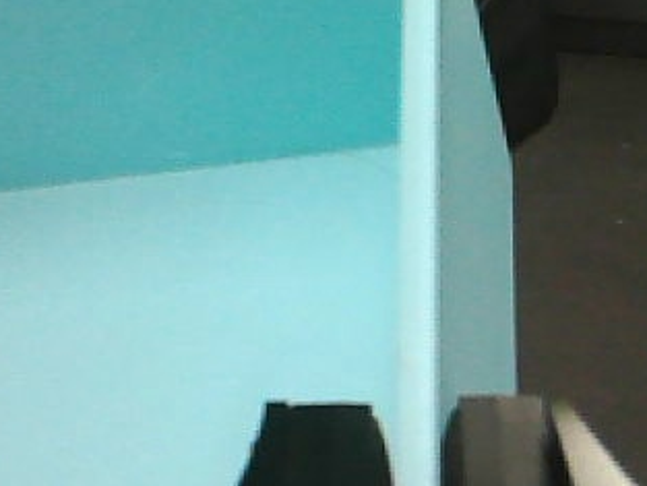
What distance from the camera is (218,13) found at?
24.2 cm

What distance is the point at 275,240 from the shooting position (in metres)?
0.253

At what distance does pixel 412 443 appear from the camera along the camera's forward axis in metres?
0.107

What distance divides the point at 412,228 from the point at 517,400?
34mm

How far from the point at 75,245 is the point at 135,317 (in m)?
0.026

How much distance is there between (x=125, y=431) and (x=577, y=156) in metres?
0.734

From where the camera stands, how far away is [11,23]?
0.821 ft

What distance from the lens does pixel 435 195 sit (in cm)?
14.0

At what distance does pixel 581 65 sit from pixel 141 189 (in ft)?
2.817

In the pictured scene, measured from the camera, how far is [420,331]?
0.406 feet

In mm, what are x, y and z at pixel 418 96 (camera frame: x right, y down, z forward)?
(14, -22, 148)

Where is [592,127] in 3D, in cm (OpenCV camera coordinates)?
(25.3, -10.9, 94.3)

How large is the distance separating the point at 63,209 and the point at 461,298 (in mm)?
146

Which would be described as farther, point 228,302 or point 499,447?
point 228,302

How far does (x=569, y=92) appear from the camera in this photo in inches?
39.45

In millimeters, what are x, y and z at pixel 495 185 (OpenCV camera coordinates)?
(36, -12, 209)

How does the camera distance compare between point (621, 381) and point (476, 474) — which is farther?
point (621, 381)

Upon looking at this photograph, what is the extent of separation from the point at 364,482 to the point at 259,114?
170 mm

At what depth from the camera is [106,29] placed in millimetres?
249

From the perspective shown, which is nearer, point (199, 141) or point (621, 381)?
point (199, 141)

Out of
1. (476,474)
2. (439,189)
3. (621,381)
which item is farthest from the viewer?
(621,381)

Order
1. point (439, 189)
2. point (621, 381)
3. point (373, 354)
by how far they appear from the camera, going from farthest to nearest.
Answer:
point (621, 381), point (373, 354), point (439, 189)

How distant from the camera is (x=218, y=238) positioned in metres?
0.255
